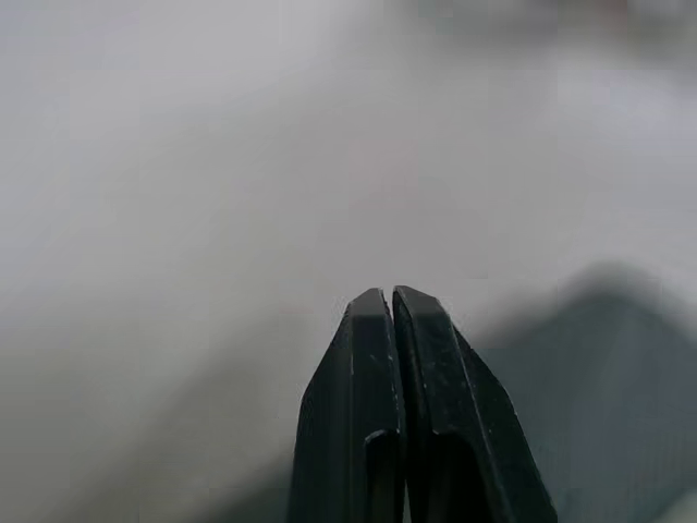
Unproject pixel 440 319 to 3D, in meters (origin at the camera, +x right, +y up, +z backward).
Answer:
(0.016, -0.010, -0.075)

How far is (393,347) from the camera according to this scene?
0.072 meters

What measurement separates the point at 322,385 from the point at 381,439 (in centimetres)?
1.3

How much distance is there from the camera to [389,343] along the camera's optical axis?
7.1 cm

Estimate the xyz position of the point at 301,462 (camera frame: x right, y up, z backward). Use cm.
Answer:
(-0.6, -2.6, -5.6)

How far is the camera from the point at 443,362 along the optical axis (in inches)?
2.64

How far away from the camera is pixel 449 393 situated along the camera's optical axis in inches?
2.46

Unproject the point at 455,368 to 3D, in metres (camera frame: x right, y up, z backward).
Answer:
(0.016, -0.016, -0.066)

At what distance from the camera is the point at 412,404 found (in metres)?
0.064

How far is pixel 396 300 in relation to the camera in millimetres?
85

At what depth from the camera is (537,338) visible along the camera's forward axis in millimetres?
148

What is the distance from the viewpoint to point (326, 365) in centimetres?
6.9

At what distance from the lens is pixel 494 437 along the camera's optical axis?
0.058 metres
